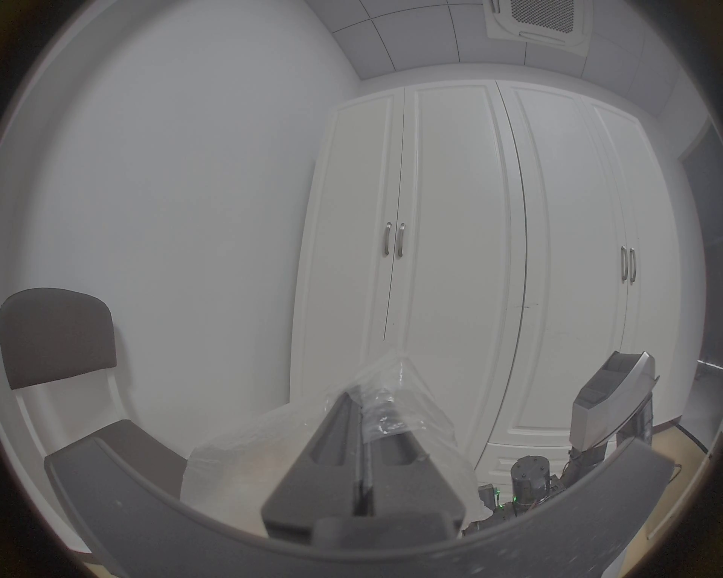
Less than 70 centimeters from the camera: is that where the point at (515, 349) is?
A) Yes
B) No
A
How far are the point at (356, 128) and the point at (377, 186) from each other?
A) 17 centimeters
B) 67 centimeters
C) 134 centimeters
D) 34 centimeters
D
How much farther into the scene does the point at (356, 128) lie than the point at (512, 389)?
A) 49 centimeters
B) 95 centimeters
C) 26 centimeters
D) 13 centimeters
C
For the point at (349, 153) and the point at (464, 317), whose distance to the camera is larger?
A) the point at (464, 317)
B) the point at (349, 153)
B
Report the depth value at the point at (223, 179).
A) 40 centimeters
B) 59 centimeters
B
